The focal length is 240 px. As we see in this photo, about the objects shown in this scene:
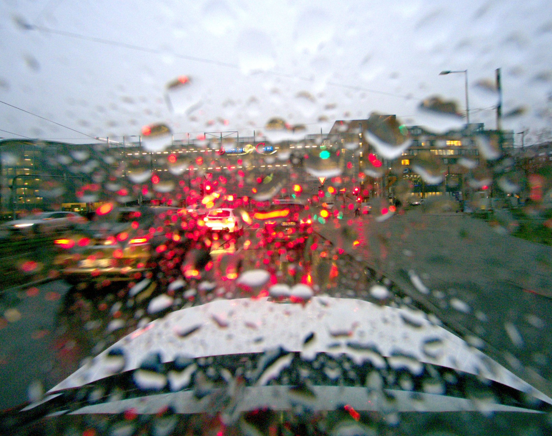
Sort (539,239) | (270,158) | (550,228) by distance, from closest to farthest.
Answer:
(539,239) < (550,228) < (270,158)

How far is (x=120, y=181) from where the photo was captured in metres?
77.9

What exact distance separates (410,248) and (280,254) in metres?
4.08

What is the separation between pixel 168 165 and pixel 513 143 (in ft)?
264

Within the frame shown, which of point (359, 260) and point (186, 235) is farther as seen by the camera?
point (359, 260)

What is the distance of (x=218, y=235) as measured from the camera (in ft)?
40.4

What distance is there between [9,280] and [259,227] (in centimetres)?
588

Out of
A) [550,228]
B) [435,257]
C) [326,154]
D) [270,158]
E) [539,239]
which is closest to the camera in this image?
[435,257]

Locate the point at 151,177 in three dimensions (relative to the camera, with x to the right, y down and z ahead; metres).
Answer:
(-39.61, -12.88, 77.84)

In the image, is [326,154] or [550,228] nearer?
[550,228]

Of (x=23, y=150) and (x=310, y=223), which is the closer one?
(x=310, y=223)

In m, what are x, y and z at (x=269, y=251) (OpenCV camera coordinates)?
(-0.22, 1.11, 8.35)

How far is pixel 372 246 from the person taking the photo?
7935 mm

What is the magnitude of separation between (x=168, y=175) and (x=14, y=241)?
69984 millimetres

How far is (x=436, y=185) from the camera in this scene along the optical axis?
39.1 metres

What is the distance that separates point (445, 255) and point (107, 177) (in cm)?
9364

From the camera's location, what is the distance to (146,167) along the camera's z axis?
7879 cm

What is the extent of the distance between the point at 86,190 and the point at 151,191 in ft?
150

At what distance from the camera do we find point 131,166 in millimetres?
77902

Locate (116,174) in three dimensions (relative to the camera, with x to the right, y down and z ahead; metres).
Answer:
(-50.91, -14.07, 78.32)

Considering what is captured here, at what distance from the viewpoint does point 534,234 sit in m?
8.11

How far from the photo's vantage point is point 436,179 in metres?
38.9

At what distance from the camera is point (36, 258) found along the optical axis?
7553 mm
